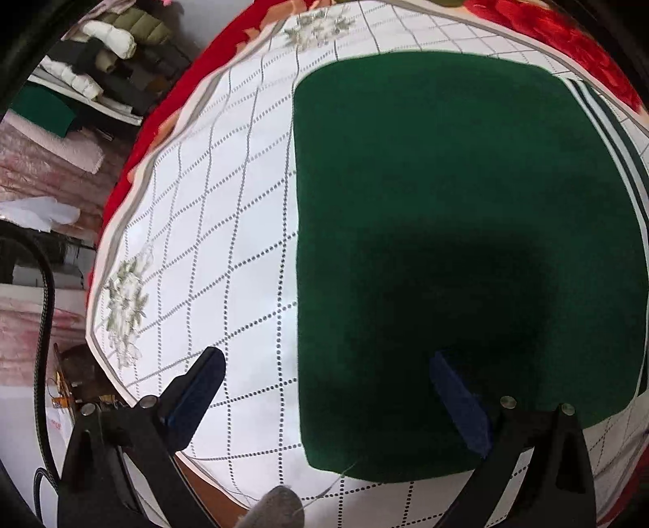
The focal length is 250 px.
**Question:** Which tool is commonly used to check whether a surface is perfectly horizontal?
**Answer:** A spirit level

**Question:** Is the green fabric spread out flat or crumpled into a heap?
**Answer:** The green fabric is spread out flat.

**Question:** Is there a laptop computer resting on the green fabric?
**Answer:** No, there is not.

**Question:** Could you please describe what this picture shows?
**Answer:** A dark green piece of fabric lies on a white cover with a dotted diamond pattern, with black gripper jaws in the foreground and a cluttered room behind.

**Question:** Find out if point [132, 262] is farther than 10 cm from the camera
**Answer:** Yes.

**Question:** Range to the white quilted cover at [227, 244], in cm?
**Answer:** 23.3 cm.

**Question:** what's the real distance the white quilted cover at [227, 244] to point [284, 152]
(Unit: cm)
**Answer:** 11.1 cm.

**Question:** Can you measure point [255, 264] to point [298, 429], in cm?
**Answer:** 15.0 cm.

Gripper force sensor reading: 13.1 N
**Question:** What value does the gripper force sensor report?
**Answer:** 13.1 N

